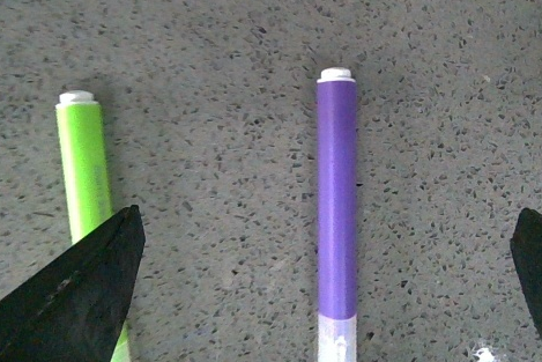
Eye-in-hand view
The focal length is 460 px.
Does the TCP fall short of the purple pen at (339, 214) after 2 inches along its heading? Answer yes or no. Yes
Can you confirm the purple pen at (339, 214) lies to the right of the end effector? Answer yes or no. Yes
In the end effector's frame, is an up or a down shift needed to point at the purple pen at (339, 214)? Down
